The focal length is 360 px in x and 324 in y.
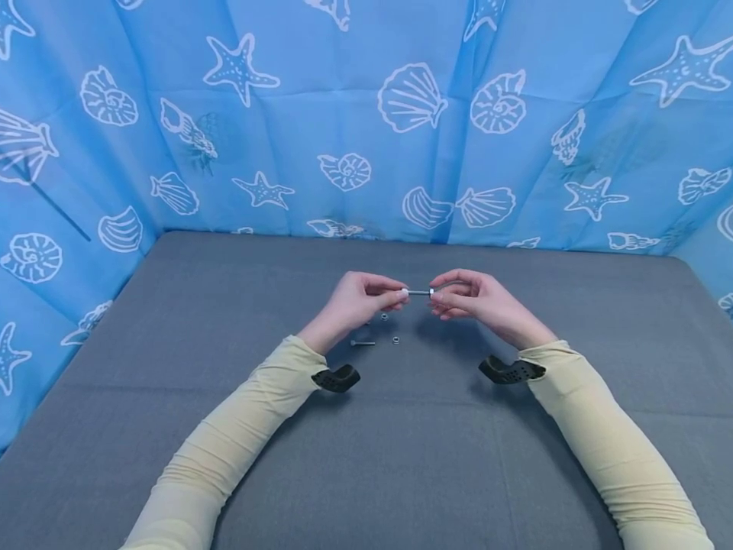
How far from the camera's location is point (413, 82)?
1.559ft

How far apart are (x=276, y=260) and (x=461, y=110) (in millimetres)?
414

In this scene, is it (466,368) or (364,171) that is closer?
(466,368)

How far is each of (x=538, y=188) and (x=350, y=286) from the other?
1.194 feet

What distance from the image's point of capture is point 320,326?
42.2 centimetres

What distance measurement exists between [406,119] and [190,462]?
531 millimetres

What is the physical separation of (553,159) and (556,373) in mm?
349

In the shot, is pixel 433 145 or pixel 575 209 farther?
pixel 575 209

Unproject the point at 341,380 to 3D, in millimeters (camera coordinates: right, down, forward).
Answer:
(-29, 138, 427)

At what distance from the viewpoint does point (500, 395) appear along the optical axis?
48.8cm

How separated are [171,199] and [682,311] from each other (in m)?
0.911

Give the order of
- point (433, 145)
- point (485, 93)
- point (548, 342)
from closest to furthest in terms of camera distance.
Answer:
point (548, 342) < point (485, 93) < point (433, 145)

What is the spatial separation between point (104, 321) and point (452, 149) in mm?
616

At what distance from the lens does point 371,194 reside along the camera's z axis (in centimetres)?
63.1

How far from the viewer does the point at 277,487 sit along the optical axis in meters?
0.415

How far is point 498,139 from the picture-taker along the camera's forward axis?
20.63 inches

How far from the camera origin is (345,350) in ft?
1.758

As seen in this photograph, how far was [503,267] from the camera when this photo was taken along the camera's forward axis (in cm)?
64.7

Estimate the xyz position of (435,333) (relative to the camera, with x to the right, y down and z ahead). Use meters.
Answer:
(0.107, 0.101, 0.563)

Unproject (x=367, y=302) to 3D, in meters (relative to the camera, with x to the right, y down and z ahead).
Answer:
(0.001, 0.037, 0.445)

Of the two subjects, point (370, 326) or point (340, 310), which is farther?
point (370, 326)

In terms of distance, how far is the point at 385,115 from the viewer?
0.514 metres

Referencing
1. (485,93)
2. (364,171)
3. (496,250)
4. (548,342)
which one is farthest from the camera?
(496,250)
